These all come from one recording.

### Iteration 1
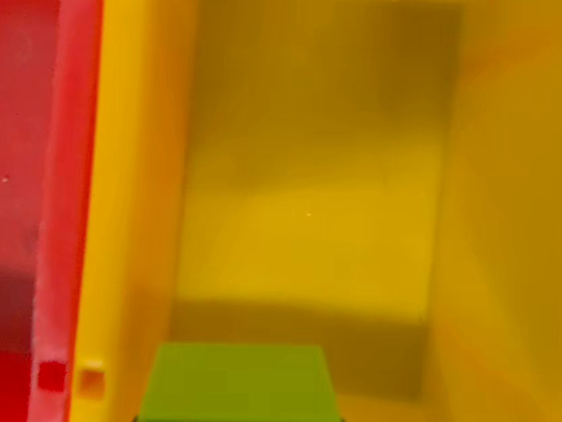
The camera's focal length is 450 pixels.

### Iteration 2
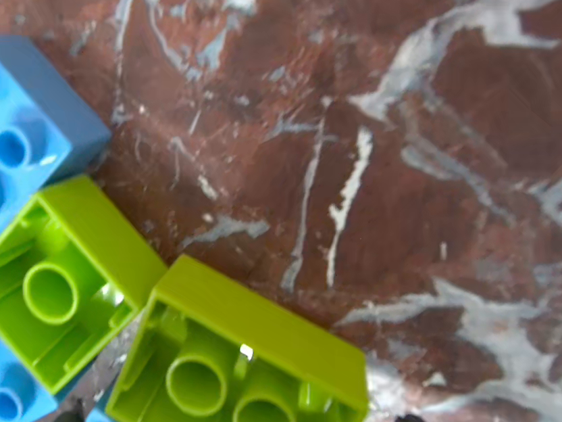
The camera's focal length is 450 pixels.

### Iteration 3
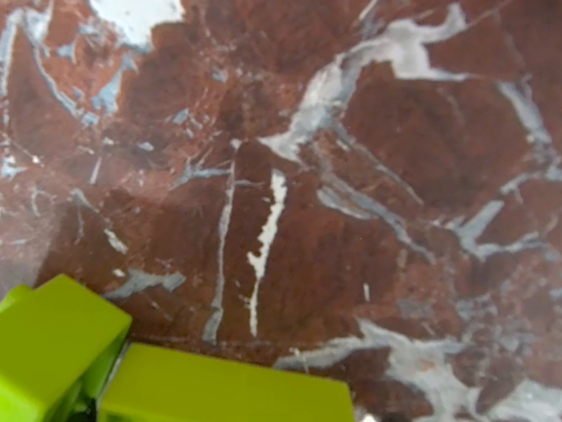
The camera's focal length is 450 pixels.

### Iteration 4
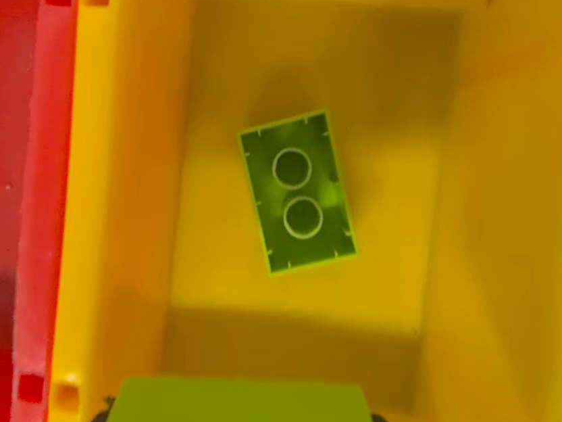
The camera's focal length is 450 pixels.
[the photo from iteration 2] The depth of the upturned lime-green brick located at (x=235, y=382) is 0.104 meters.
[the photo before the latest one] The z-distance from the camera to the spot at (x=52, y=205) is 0.096 meters.
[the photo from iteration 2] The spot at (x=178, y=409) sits 0.104 meters from the camera.
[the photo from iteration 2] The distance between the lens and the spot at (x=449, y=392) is 0.117 meters.
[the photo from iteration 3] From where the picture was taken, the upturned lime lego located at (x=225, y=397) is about 0.089 meters away.
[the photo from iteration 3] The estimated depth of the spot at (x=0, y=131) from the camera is 0.091 meters.
